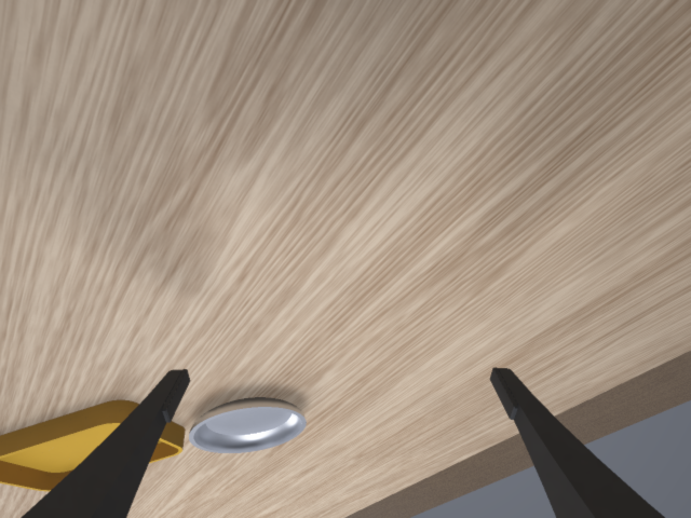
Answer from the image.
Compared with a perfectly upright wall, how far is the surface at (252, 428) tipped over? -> 89 deg
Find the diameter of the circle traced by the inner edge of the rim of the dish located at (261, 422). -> 0.064 m
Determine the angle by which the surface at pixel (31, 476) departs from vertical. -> 0 deg
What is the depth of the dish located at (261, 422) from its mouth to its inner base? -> 0.008 m
